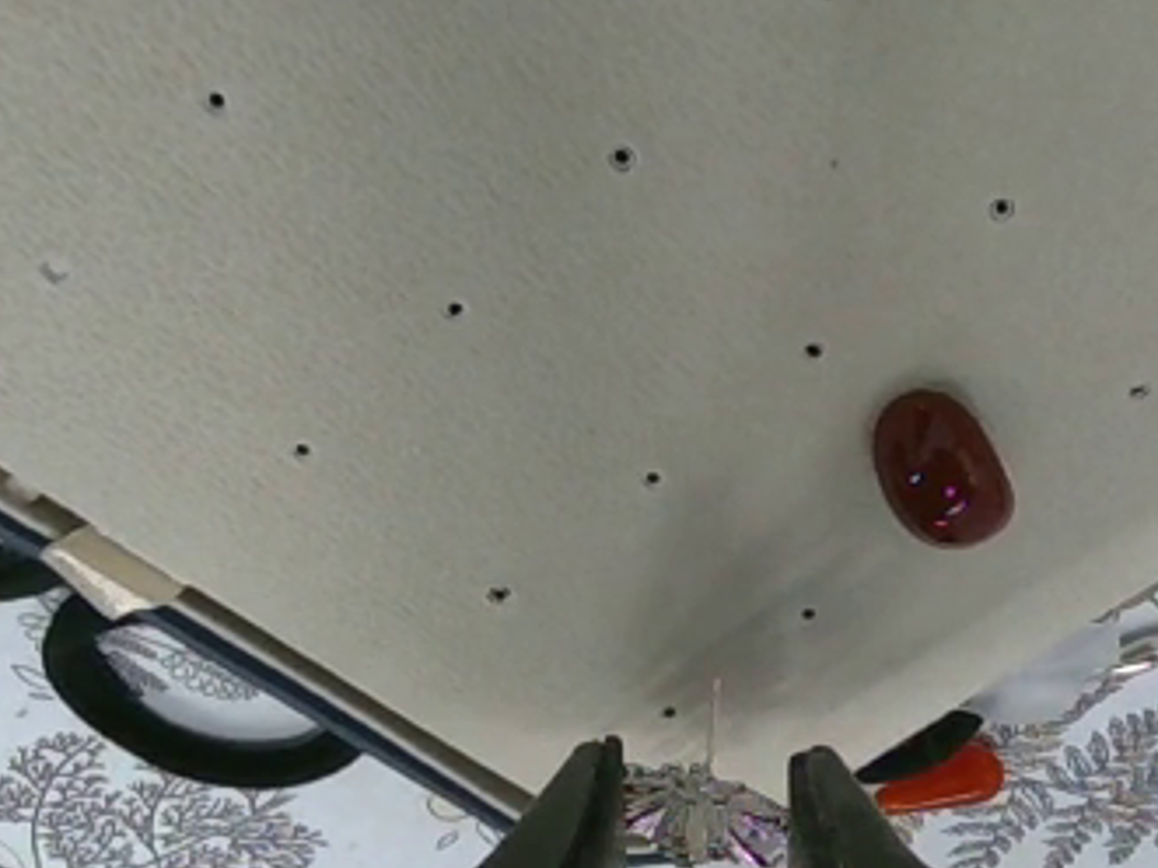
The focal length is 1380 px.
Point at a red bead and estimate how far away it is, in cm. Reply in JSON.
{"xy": [939, 470], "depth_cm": 13.1}
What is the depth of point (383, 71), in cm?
10.6
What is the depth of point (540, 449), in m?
0.130
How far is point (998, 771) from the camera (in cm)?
21.3
